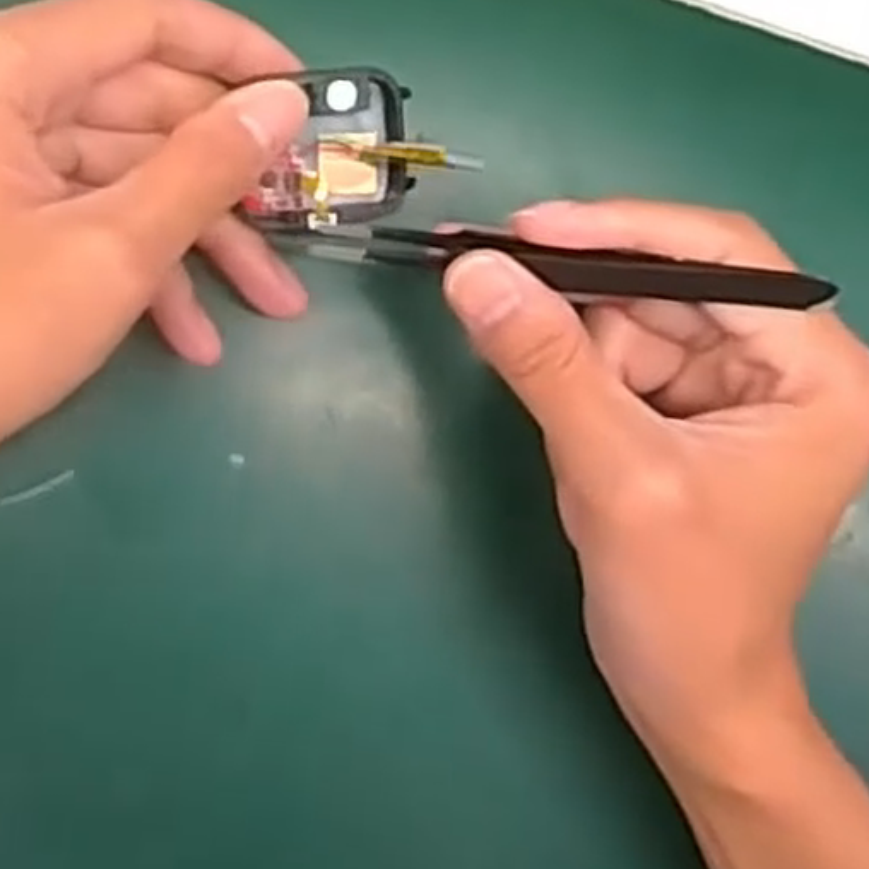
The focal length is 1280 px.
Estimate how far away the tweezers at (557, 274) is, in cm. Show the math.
Edges: (278, 234), (822, 306)
Actual span across the view: about 12.8 cm
Span in the image = sqrt((822 - 278)^2 + (306 - 234)^2) = 549 px
Depth = focal length * actual span / span in the image = 1280 * 12.8 / 549 = 29.8 cm
